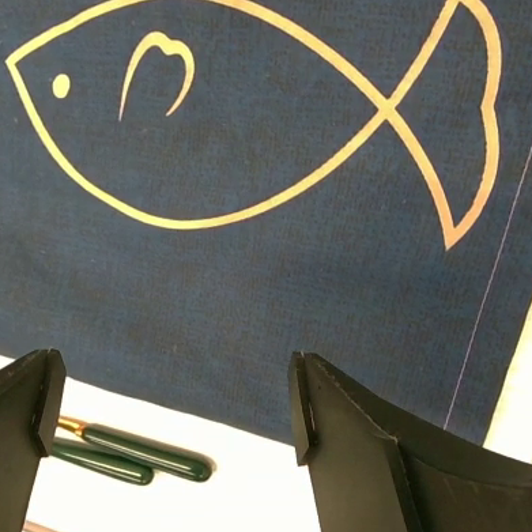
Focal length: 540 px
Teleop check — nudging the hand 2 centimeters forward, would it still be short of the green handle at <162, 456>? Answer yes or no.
yes

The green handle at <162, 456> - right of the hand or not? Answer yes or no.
no

